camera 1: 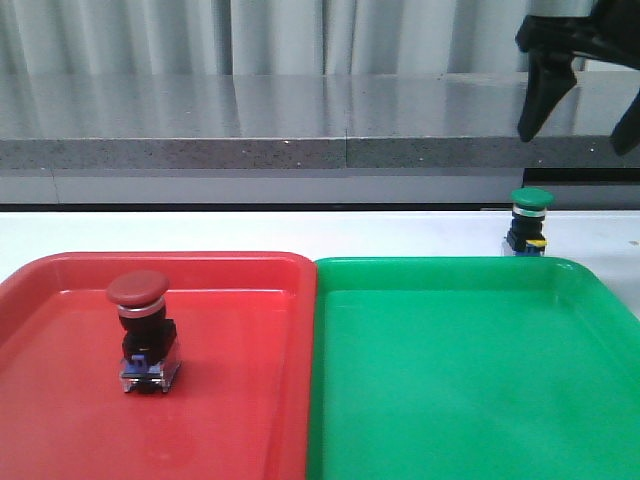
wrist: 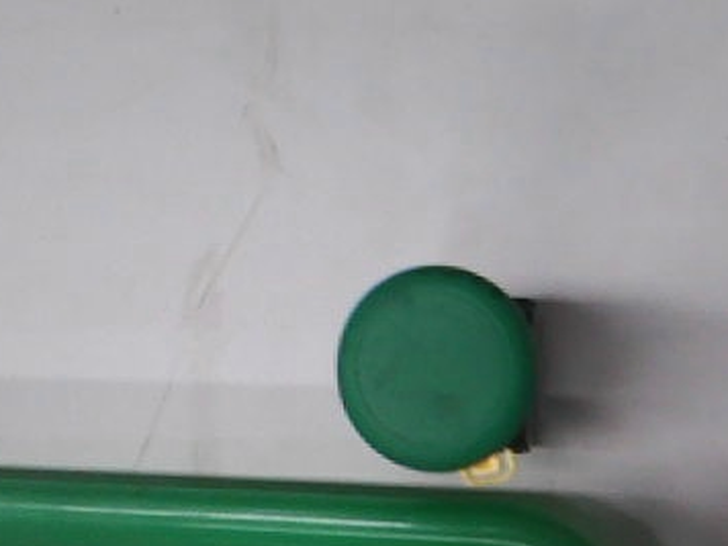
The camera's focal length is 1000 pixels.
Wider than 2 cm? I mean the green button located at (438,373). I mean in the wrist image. Yes.
